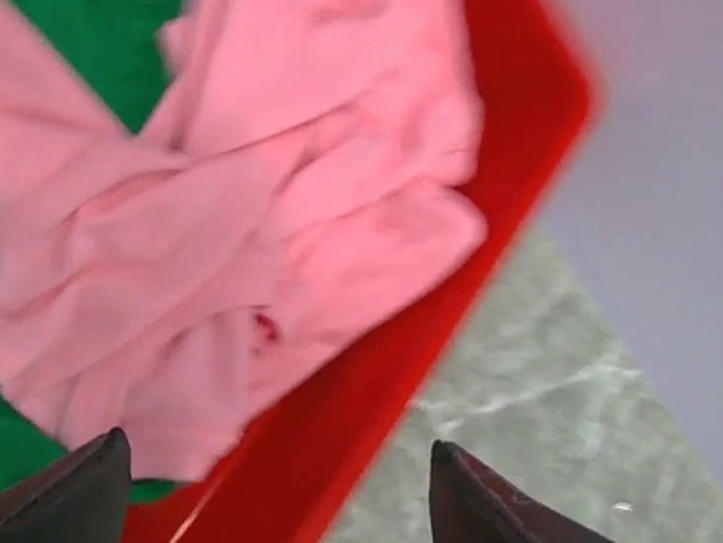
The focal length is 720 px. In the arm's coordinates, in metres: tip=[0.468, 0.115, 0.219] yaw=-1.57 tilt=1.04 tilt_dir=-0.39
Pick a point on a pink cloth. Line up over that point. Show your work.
Pink cloth: at (152, 282)
Going straight down, the gripper lands at: (72, 424)
Gap right in the picture ≈ 0.024 m
Gap up in the picture ≈ 0.056 m
Picture right, in the arm's axes = (cos(yaw), sin(yaw)) = (cos(-1.57), sin(-1.57)) = (0.001, -1.000)
Picture up, in the arm's axes = (-sin(yaw), cos(yaw)) = (1.000, 0.001)
Move = gap right × picture right + gap up × picture up = 0.024 × (0.001, -1.000) + 0.056 × (1.000, 0.001) = (0.056, -0.024) m
Target = tip + move = (0.468, 0.115) + (0.056, -0.024) = (0.524, 0.091) m
Length of the move = √(0.056² + (-0.024)²) = 0.061 m
Already lined up (within 0.02 m)? 0.061 ≥ 0.02, so no
